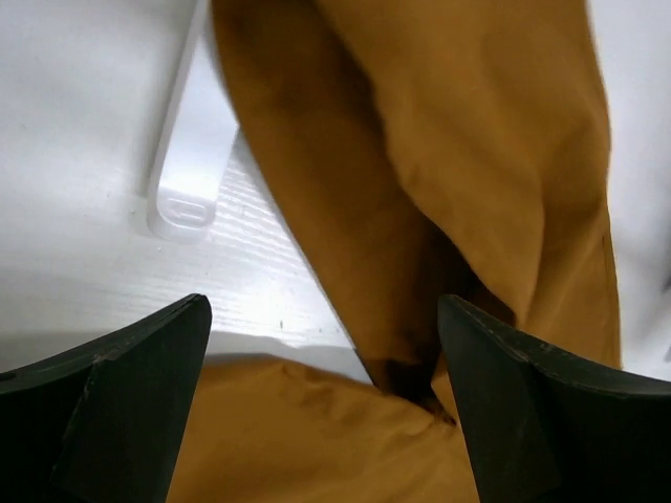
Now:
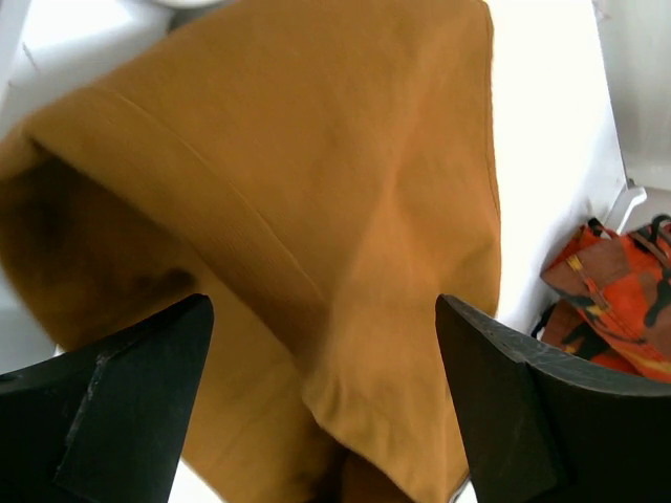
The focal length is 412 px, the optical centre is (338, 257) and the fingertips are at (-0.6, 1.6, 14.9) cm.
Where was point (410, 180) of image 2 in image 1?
[495, 48]
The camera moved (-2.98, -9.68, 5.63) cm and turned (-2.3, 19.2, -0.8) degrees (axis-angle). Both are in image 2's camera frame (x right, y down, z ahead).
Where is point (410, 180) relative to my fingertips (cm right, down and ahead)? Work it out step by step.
Same point in image 1: (495, 48)
Lens distortion: small
Corrected for the turn = (495, 48) rotated by (2.3, -19.2, 0.8) degrees = (354, 43)
Parallax in y = 43 - 180 = -137 px
Pixels from centre = 43 - 257 = -214 px
Depth = (focal length · move down - pixels from centre · move ahead) / parallax = (412 · (-9.68) - (-214) · 5.63) / (-137) = (-3988.16 - (-1204.82)) / (-137) = -2783.34 / (-137) = 20.3 cm
Right of the camera = (x - centre x) · depth / focal length = (410 - 338) · 20.3 / 412 = 3.5 cm
Down from the camera = (y - centre y) · depth / focal length = (180 - 257) · 20.3 / 412 = -3.8 cm
From the fingertips = (right, down, depth) - fingertips = (3.5, -3.8, 20.3) - (-0.6, 1.6, 14.9) = (4.1, -5.4, 5.4) cm
Between the fingers? no
